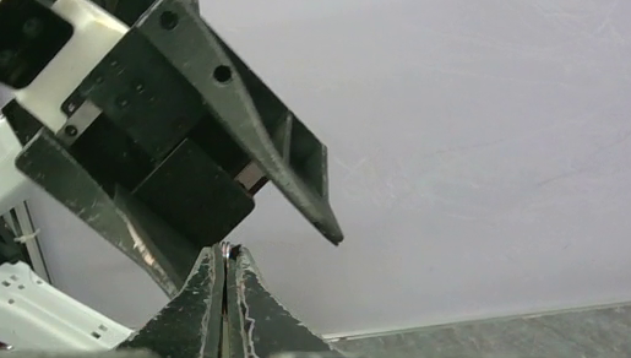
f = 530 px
In this image, the depth of point (629, 92) is roughly 709 mm.
The depth of point (586, 188) exceeds that of point (31, 161) by 533 mm.
The estimated depth of point (61, 193) from the camera is 213 mm.
Relative to the camera, point (266, 305) sits at a depth of 98 mm.
